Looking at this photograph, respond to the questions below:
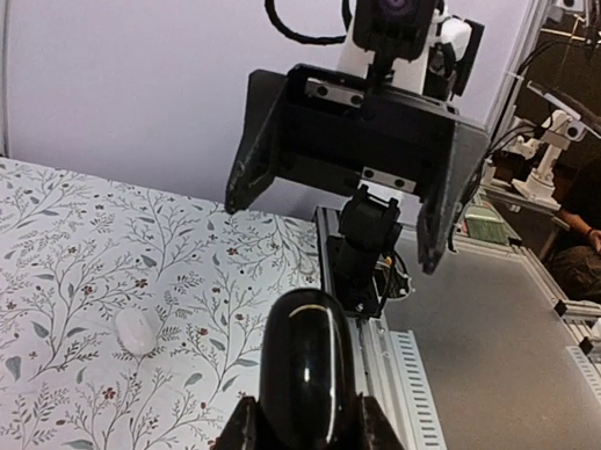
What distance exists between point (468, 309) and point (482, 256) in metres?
0.218

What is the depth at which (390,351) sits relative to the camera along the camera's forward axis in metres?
0.507

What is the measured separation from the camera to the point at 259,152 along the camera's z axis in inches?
6.97

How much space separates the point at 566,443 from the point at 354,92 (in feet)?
1.778

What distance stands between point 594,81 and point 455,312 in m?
4.150

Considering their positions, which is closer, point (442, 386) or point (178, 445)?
point (178, 445)

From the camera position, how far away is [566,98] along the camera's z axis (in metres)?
0.589

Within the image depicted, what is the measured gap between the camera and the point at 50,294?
43.5cm

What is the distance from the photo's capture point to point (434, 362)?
50.8 cm

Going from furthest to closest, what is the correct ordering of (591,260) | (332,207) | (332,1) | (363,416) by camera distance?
1. (591,260)
2. (332,207)
3. (332,1)
4. (363,416)

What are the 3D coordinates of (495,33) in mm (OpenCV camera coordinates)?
(368, -360, 623)

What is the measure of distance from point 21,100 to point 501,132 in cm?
100.3

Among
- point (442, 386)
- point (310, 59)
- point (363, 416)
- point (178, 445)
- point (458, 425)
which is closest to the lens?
point (363, 416)

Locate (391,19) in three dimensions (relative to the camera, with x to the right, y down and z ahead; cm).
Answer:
(4.2, -9.6, 16.5)

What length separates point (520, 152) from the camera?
1160mm

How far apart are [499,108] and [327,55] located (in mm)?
352

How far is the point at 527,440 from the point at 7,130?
1106 millimetres

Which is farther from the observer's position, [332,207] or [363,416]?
[332,207]

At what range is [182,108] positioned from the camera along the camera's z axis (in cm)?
69.9

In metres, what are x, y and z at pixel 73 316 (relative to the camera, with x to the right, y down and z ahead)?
(-0.275, 0.112, 0.420)

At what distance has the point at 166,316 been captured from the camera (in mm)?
469

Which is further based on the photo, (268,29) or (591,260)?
(591,260)

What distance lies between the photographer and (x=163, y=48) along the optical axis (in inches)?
25.21
